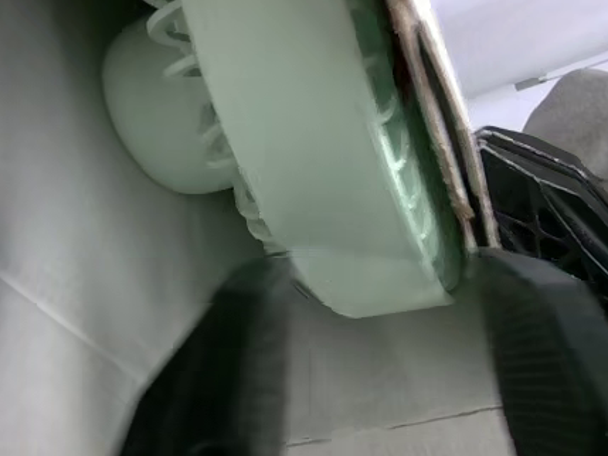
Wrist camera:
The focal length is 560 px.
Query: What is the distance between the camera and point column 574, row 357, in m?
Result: 0.062
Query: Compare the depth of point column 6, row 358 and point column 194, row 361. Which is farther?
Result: point column 6, row 358
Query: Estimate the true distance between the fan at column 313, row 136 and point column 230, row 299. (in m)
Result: 0.028
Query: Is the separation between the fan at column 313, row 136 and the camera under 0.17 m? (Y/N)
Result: Y
